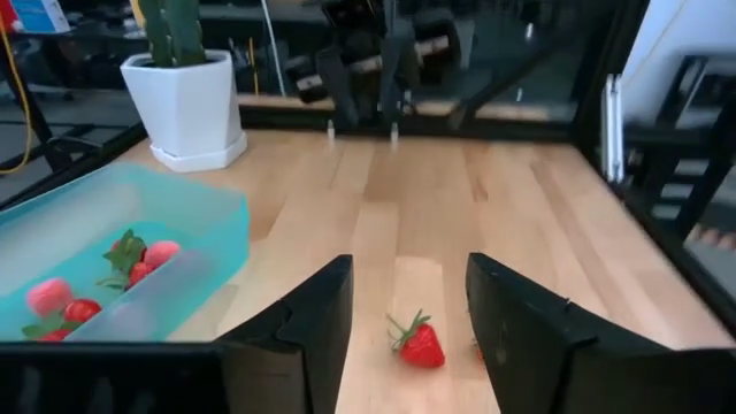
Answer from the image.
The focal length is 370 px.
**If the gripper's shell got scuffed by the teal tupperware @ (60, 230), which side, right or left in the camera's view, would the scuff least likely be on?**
right

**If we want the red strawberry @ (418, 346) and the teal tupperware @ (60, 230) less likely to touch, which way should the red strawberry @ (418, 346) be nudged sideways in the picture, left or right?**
right

